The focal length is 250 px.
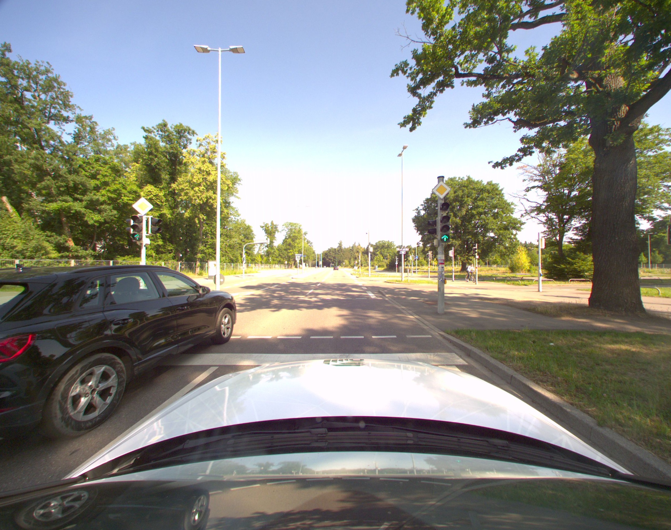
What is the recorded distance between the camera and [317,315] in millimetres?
7765

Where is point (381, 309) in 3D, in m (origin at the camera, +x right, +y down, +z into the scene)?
(1.45, 1.57, 8.75)

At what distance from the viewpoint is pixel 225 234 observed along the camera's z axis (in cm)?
5455

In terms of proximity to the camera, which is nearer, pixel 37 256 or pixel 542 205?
pixel 37 256

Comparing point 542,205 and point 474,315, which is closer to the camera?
point 474,315

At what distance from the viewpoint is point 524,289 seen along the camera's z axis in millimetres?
16112

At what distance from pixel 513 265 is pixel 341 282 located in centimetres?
3879

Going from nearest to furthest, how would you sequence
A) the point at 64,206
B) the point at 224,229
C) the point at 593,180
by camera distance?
the point at 593,180
the point at 64,206
the point at 224,229

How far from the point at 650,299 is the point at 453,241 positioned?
3793cm

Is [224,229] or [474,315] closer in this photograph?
[474,315]

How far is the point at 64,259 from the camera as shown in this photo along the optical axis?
895 inches

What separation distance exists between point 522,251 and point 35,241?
60655 mm

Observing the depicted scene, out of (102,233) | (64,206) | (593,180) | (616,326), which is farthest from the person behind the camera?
(102,233)

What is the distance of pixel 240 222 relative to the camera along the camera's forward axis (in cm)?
5647

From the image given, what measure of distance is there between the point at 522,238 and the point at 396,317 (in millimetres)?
50969

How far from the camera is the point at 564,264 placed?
73.9 ft

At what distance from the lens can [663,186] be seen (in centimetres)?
1956

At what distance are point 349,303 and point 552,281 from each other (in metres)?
21.8

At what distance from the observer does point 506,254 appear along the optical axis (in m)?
48.0

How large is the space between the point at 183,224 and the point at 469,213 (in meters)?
48.9

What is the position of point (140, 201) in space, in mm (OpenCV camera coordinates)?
(-6461, -1986, 8114)

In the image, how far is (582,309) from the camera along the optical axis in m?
7.30

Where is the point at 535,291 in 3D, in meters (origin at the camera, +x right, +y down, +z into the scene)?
(11.69, 1.63, 15.03)
